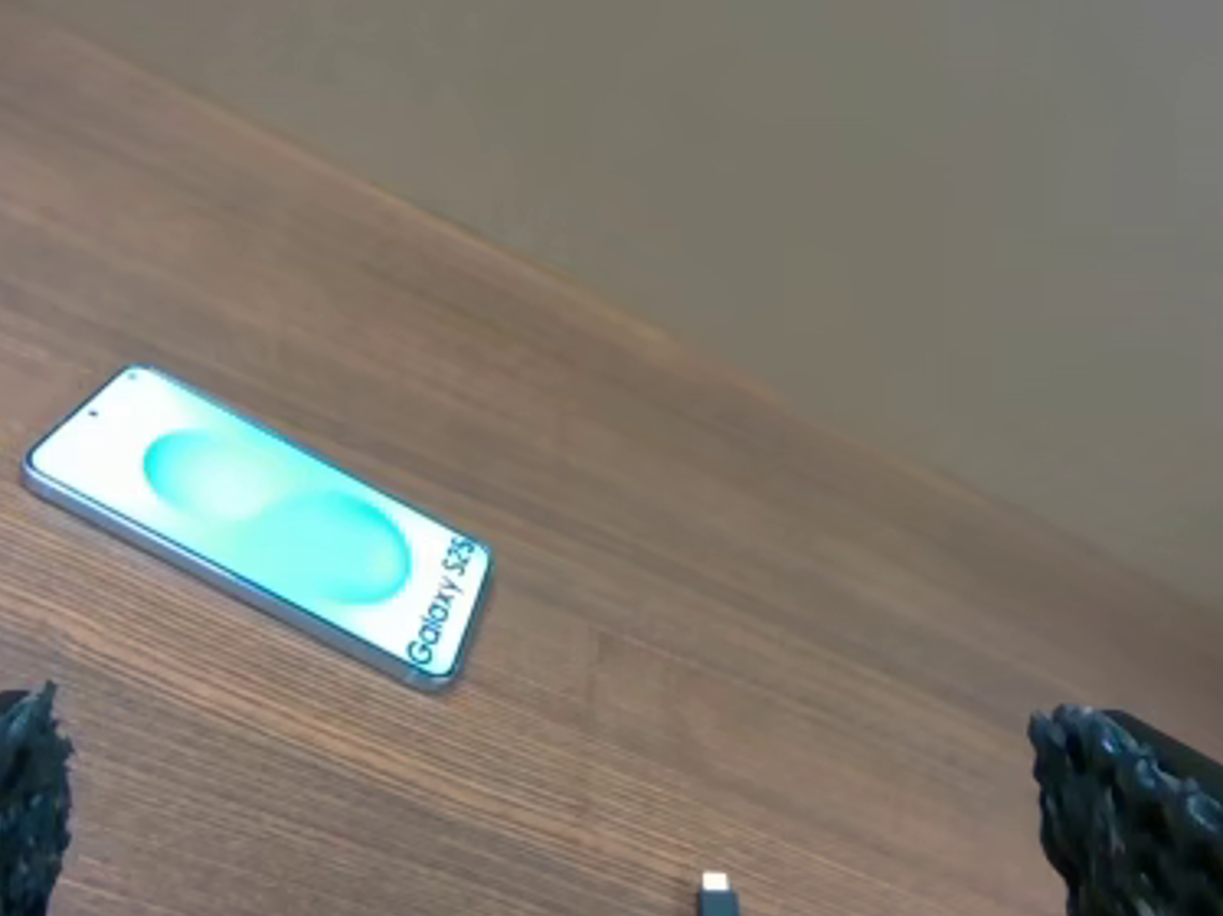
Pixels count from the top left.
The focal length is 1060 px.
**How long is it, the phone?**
14.7 cm

